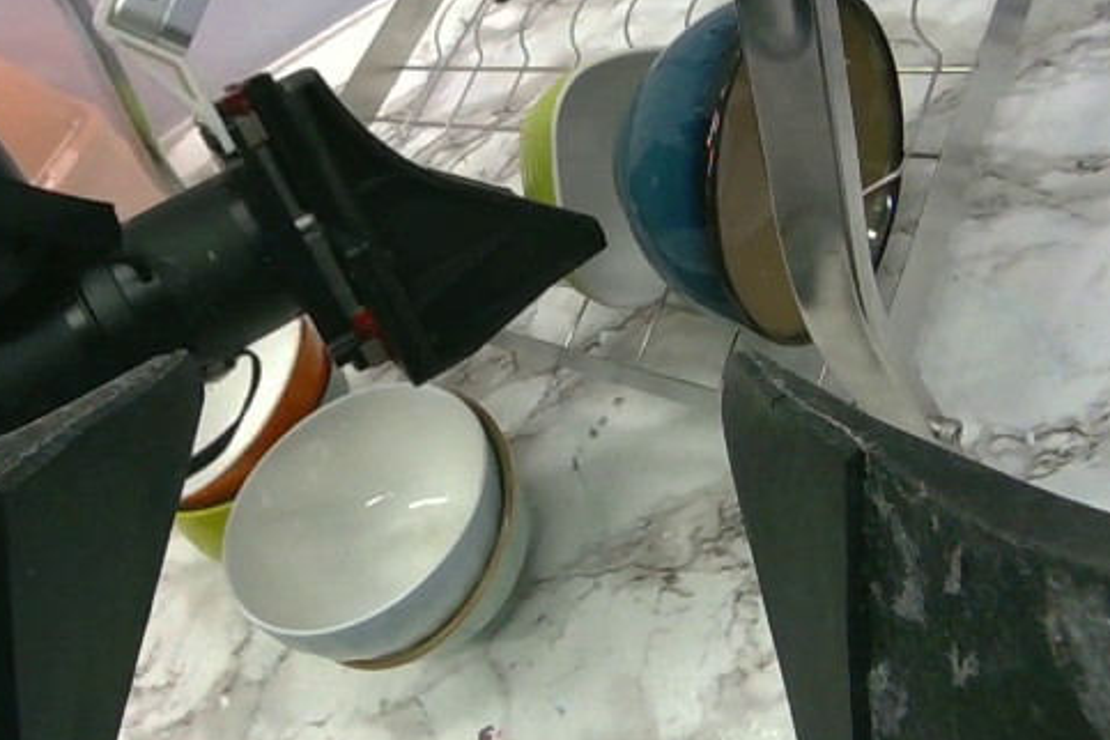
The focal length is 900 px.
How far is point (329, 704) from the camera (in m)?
0.433
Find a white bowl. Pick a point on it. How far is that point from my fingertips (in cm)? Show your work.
Where the fingertips would meet: pixel (454, 375), depth ≈ 14.9 cm
White bowl: pixel (361, 525), depth ≈ 39.5 cm
Forward = object depth − fingertip depth = 39.5 − 14.9 = 24.6 cm
Right of the fingertips ≈ -5.0 cm
Down from the fingertips ≈ 9.8 cm
Total distance = √(forward² + right² + down²) = √(24.6² + (-5.0)² + 9.8²) = 26.9 cm
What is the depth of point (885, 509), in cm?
8.8
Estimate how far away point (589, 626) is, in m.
0.376
